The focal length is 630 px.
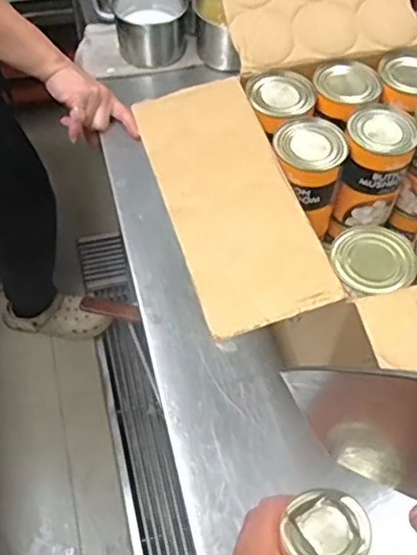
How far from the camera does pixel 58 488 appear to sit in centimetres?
144.5

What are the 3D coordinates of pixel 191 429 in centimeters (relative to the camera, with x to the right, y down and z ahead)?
(-1.8, 16.4, 67.5)

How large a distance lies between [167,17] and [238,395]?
0.663 metres

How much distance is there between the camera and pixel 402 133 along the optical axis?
0.637 metres

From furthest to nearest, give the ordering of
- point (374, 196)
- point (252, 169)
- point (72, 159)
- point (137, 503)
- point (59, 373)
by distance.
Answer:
point (72, 159) > point (59, 373) > point (137, 503) > point (374, 196) > point (252, 169)

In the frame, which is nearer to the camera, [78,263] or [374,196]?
[374,196]

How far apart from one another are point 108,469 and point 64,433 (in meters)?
0.153

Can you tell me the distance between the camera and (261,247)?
539 mm

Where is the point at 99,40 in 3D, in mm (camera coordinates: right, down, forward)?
(-182, -396, 1084)

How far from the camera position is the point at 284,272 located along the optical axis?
0.522m

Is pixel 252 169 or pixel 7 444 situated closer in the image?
pixel 252 169

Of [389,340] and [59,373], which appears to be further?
[59,373]

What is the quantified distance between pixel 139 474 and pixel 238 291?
1080mm

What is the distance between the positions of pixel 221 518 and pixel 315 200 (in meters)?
0.330

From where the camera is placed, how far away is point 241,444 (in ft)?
2.187

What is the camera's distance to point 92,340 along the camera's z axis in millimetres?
1653

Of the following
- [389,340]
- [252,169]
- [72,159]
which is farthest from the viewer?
[72,159]

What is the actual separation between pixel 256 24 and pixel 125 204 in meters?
0.294

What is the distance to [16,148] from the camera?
1.302 meters

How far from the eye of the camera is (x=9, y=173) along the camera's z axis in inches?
52.41

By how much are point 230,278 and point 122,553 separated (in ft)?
3.441

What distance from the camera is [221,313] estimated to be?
50.8 centimetres

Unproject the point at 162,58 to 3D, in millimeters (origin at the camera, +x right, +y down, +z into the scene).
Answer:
(-74, -353, 1040)
